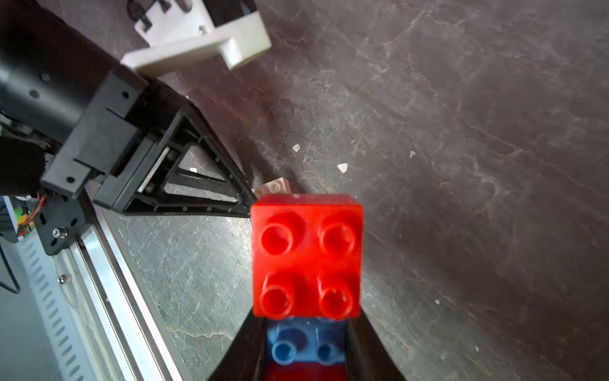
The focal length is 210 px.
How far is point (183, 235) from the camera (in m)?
0.227
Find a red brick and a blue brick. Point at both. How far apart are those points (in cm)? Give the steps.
Red brick: pixel (307, 255), depth ≈ 5.9 cm
Blue brick: pixel (307, 346), depth ≈ 7.0 cm
Offset across the image ≈ 3.1 cm
Depth offset = 7.0 - 5.9 = 1.1 cm
Distance = sqrt(offset across the image^2 + depth offset^2) = sqrt(3.1^2 + 1.1^2) = 3.3 cm
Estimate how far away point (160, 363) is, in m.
0.216
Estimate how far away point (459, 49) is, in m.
0.187
